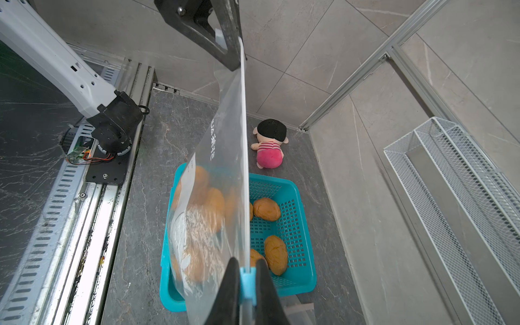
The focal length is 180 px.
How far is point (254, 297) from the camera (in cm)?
6.8
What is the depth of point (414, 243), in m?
0.52
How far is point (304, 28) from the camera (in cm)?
58.6
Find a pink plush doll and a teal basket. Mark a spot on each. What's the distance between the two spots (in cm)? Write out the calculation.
Pink plush doll: pixel (269, 131), depth ≈ 66.3 cm
Teal basket: pixel (296, 281), depth ≈ 44.6 cm
Gap across the image ≈ 38.1 cm
Depth gap = 66.3 - 44.6 = 21.7 cm
Distance = √(gap across the image² + depth gap²) = √(38.1² + 21.7²) = 43.8 cm
